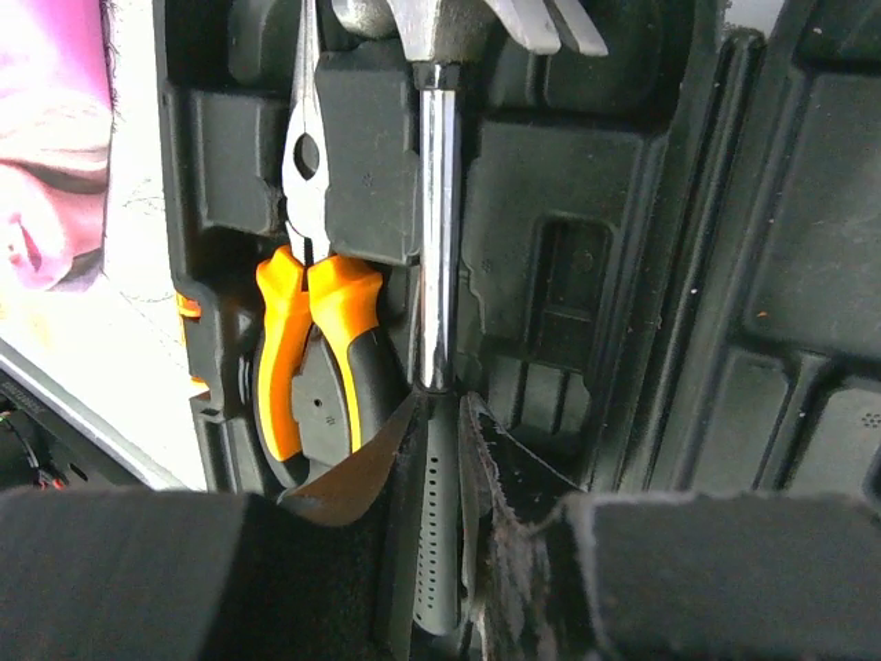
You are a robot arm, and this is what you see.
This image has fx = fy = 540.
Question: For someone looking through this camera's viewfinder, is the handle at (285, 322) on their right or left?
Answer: left

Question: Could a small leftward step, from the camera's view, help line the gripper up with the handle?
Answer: yes

